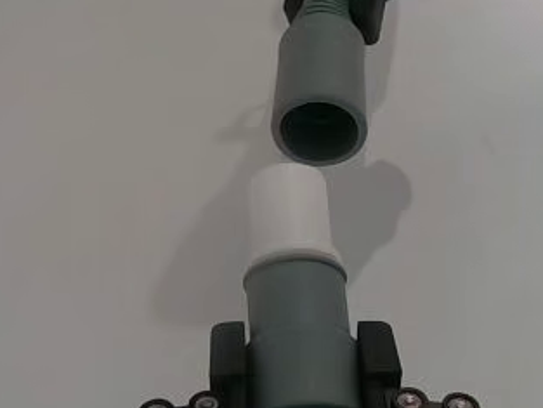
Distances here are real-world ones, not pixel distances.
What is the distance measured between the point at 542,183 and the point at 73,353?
226mm

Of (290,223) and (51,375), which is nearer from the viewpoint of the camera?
(290,223)

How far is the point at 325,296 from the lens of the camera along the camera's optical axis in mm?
160

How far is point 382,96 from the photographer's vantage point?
363mm

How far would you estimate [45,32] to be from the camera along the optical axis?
0.495 m

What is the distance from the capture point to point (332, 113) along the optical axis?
20.7 cm

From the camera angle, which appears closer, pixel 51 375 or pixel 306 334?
pixel 306 334

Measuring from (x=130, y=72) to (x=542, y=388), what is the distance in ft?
1.011

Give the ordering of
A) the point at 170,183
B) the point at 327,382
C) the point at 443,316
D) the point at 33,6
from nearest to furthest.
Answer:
the point at 327,382, the point at 443,316, the point at 170,183, the point at 33,6

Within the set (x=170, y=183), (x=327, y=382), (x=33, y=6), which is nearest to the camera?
(x=327, y=382)

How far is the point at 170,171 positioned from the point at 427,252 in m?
0.149

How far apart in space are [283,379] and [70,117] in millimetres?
321

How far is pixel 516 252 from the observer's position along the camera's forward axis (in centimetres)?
28.4

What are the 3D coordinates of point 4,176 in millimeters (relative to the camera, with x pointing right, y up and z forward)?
(-158, 16, 407)

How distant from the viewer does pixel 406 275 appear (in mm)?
290

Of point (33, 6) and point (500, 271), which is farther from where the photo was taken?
point (33, 6)

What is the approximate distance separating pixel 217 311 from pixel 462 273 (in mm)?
108

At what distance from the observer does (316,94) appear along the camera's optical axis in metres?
0.190

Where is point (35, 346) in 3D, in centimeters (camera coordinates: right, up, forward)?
(-11.2, -6.8, 32.1)

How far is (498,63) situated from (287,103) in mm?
201

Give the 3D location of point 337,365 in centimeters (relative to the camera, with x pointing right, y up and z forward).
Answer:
(1.4, -3.5, 14.8)

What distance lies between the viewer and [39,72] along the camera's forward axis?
466 millimetres

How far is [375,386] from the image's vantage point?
0.478 feet
